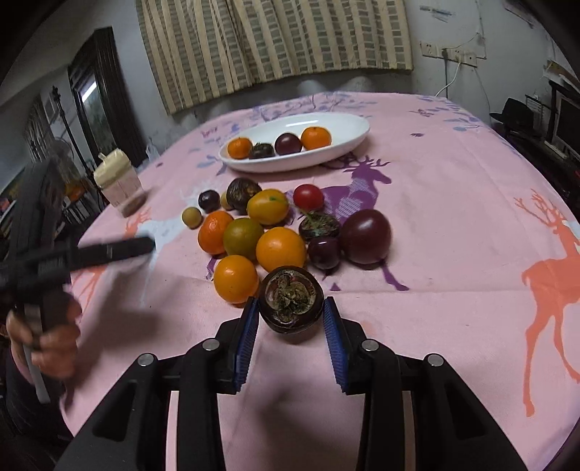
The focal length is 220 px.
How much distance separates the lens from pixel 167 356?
0.462ft

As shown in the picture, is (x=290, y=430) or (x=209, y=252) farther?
(x=209, y=252)

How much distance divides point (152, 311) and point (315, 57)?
1.138 meters

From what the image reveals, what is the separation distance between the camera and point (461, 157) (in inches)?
9.52

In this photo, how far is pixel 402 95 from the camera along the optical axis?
534 millimetres

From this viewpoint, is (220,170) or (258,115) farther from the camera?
(258,115)

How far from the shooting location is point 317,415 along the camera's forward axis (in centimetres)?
9.8

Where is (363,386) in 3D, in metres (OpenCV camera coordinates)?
(0.024, 0.047, 0.062)

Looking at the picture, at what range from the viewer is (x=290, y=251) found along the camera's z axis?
0.159 m

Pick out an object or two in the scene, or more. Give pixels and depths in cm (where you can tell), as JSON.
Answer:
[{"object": "dark mangosteen", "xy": [291, 299], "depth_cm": 11.3}, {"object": "pink deer-print cloth", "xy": [452, 217], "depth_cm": 17.8}, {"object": "white oval plate", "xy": [348, 140]}]

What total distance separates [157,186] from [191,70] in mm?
1044

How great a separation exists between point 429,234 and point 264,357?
16.8cm

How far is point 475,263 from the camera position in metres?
0.137

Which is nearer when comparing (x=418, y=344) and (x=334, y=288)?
(x=418, y=344)

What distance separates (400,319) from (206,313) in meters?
0.144

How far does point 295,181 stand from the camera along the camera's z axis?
0.899 feet

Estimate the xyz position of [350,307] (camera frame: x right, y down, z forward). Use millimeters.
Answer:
(40, 41, 144)

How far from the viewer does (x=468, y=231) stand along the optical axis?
0.526 feet
